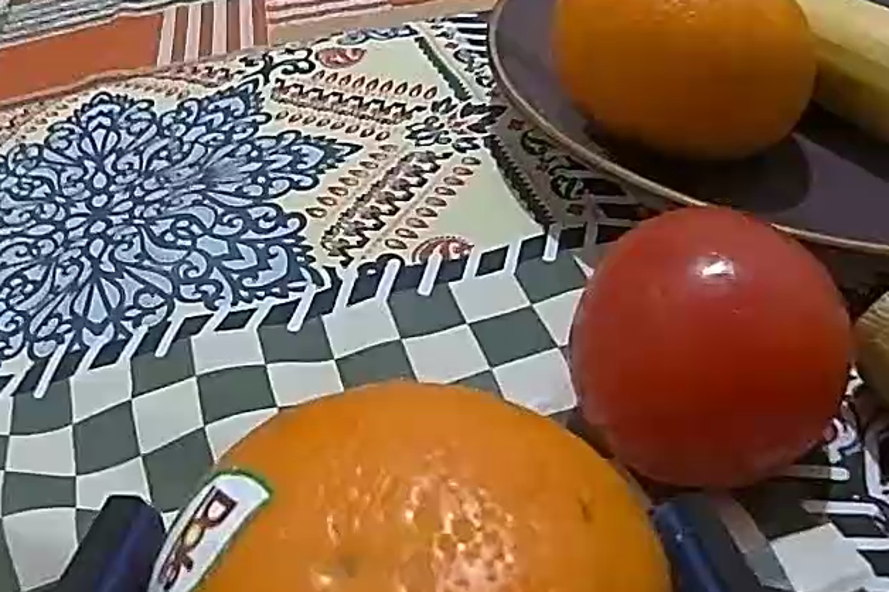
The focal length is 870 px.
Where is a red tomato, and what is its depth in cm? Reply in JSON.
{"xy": [711, 343], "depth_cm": 12.6}
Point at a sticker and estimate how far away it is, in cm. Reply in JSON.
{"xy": [210, 541], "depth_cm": 9.3}
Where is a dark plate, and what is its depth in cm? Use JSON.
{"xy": [838, 208], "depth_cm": 18.9}
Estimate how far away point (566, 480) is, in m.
0.096
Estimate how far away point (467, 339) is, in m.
0.184
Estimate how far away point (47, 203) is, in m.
0.237
